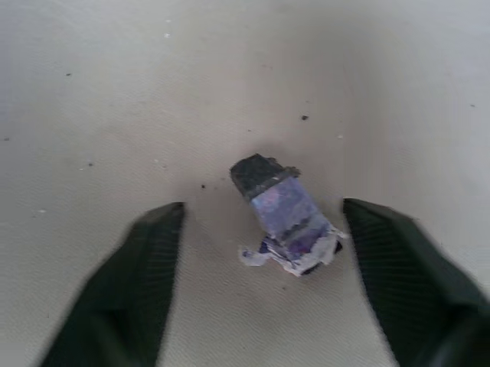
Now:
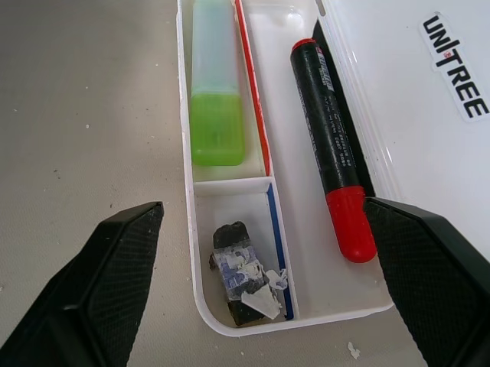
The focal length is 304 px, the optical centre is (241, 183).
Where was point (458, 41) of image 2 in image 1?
out of view
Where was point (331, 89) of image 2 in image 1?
out of view
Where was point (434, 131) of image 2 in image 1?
out of view
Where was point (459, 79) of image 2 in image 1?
out of view
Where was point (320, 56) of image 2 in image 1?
out of view
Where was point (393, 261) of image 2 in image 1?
on the gripper
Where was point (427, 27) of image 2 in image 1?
out of view
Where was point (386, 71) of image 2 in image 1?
out of view
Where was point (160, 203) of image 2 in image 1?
on the gripper
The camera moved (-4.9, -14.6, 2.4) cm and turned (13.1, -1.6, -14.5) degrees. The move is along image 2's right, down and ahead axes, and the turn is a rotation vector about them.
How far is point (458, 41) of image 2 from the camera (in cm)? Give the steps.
In image 1: out of view, so can't triangulate
Depth: about 12.1 cm
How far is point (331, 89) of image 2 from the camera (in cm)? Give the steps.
In image 1: out of view, so can't triangulate
Depth: about 15.8 cm
